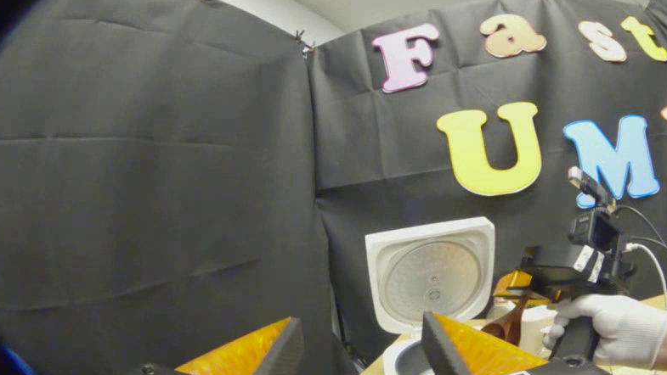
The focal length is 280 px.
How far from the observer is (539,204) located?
0.710 metres

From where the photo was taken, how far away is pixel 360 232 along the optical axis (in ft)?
3.455

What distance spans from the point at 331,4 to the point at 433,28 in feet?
6.380

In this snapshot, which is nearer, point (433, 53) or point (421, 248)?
point (421, 248)

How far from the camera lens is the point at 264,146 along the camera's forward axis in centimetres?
94.9

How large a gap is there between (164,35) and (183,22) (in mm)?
113

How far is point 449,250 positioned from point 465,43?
98.3cm

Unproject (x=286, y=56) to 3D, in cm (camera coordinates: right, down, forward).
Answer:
(-23.4, -70.8, 114.3)

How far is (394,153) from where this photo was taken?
39.75 inches

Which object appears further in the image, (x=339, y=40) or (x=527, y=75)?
(x=339, y=40)

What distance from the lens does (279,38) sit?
1124mm

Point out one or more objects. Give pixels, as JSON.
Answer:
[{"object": "dark wooden spoon", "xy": [506, 325]}]

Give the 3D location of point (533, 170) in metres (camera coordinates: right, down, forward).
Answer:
(0.657, -0.070, 0.722)

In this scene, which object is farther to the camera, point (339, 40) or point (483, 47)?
point (339, 40)

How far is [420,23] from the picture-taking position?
1.007 m

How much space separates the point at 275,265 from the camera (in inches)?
34.49

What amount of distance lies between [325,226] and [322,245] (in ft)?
0.314

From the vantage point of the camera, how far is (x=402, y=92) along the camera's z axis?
1.025 m
